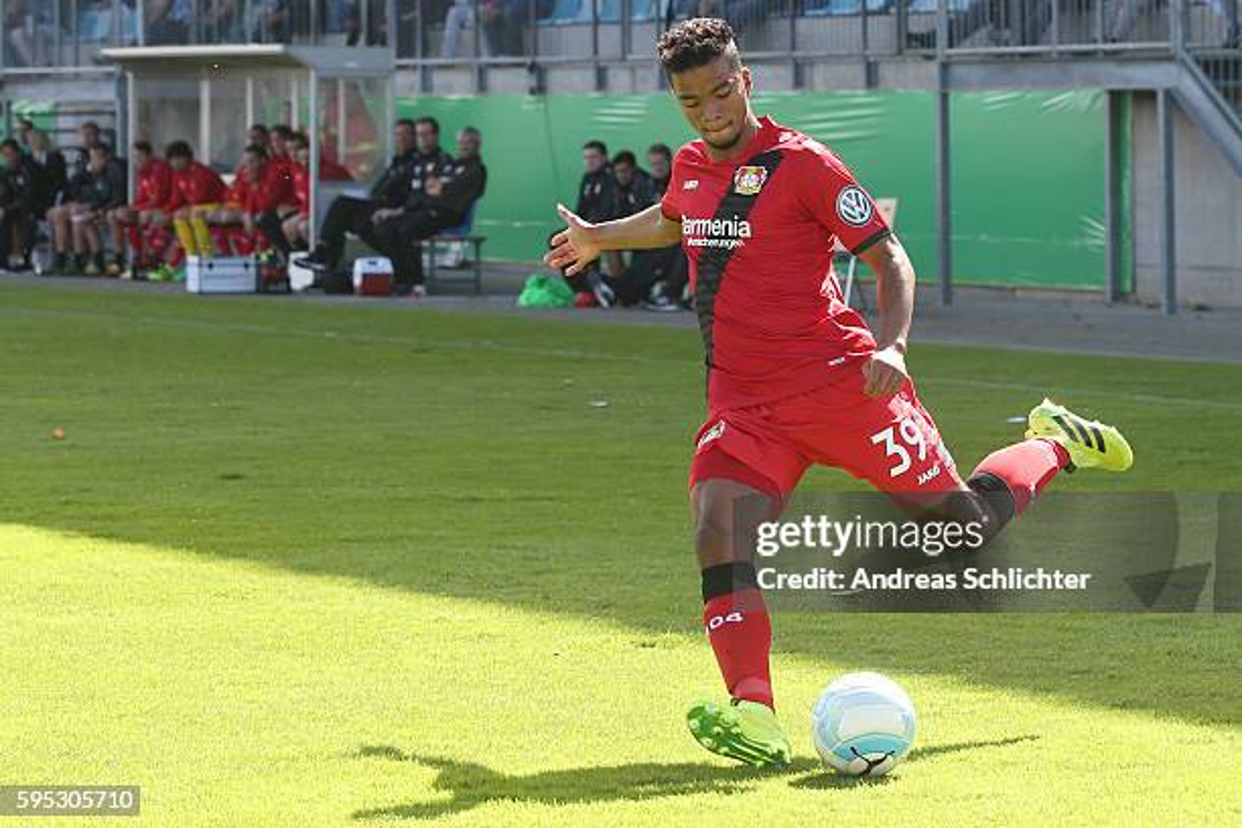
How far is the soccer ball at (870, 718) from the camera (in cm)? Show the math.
Opposite edges: (864, 670), (864, 777)
Actual size: about 26.8 cm
Size in the image = 777 - 670 = 107 px
Focal length: about 2970 px
Depth = focal length * actual size / size in the image = 2970 * 26.8 / 107 = 743.9 cm
